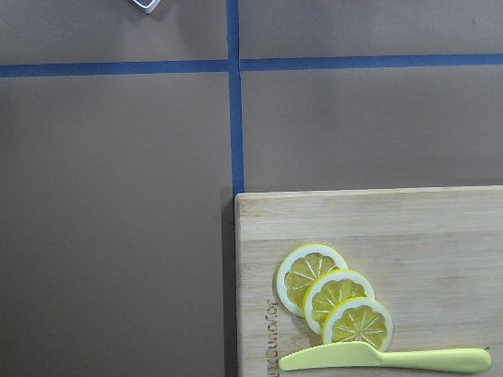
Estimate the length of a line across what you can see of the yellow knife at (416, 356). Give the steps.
True size: about 16.7 cm
Endpoints: (288, 355), (490, 358)
Size in the image = sqrt((490 - 288)^2 + (358 - 355)^2) = 202 px
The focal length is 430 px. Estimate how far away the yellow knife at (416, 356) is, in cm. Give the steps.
Distance from the camera = focal length * true size / size in the image = 430 * 16.7 / 202 = 35.5 cm
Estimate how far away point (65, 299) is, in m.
0.346
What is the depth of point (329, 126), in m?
0.356
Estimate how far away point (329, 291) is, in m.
0.335
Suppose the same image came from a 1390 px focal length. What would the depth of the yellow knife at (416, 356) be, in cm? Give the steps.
Distance from the camera = focal length * true size / size in the image = 1390 * 16.7 / 202 = 114.9 cm
